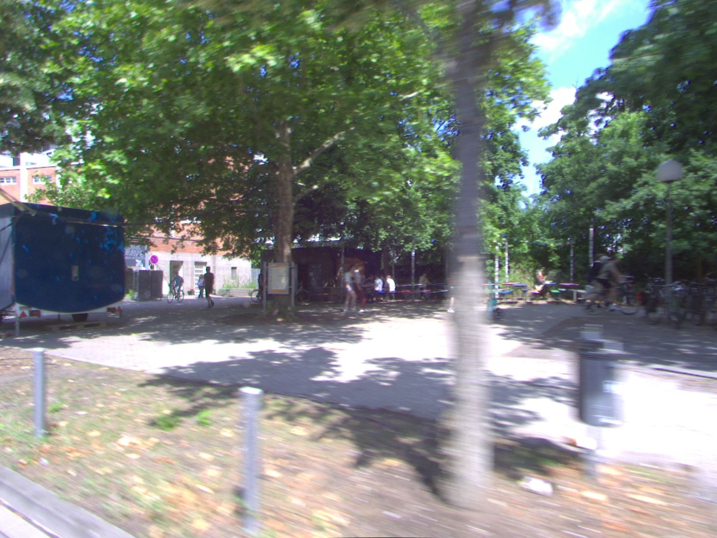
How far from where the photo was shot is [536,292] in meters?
20.8

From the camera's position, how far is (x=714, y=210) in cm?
1936

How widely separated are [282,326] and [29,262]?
236 inches

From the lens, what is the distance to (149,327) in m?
11.6

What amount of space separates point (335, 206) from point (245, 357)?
15.0 meters

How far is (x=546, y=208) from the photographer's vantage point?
78.4 feet

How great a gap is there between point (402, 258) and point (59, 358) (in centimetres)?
2330

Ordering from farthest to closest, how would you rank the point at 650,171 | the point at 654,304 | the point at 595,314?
1. the point at 650,171
2. the point at 595,314
3. the point at 654,304

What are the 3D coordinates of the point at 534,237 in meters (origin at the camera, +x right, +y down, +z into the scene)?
(10.93, -1.85, 26.69)

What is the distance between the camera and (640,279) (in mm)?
21730

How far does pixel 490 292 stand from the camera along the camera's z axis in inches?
103

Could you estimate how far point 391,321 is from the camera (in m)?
12.3

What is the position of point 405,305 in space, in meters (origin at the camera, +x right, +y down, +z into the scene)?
(2.02, 1.47, 18.46)

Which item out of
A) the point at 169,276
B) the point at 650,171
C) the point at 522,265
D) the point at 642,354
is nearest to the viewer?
the point at 642,354

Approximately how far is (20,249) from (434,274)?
66.9ft

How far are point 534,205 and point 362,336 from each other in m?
21.3

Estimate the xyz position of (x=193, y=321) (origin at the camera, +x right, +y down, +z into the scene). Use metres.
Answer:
(-4.63, 1.43, 12.66)

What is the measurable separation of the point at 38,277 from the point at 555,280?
2184cm

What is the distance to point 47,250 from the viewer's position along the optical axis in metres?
11.1

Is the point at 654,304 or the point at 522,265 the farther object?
the point at 522,265

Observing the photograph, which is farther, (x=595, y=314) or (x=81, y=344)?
(x=595, y=314)

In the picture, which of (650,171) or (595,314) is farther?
(650,171)

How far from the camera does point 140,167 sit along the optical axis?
9244mm
